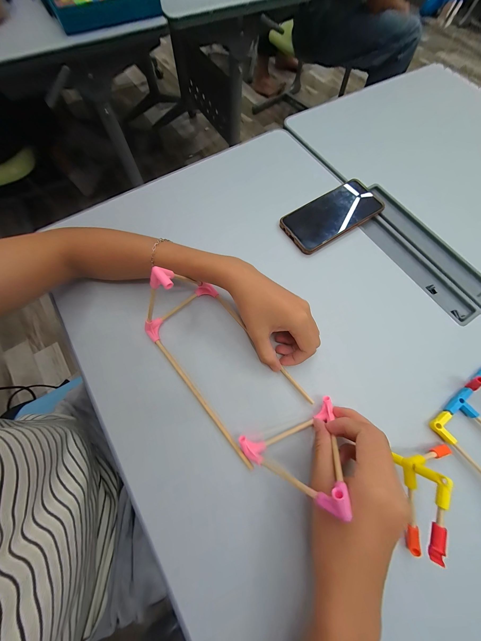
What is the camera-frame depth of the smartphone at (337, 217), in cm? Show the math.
Edge pixels: (290, 238), (371, 191)
Real size across the line of sight ≈ 14.9 cm
Size in pixels = √((371 − 290)² + (238 − 191)²) = 94 px
Focal length ≈ 210 px
Depth = focal length × real size / size in pixels = 210 × 14.9 / 94 = 33.3 cm
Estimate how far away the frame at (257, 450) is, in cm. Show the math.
Edge pixels: (323, 396), (347, 522)
Real size across the line of sight ≈ 13.1 cm
Size in pixels = √((347 − 323)² + (522 − 396)²) = 128 px
Depth = focal length × real size / size in pixels = 210 × 13.1 / 128 = 21.5 cm
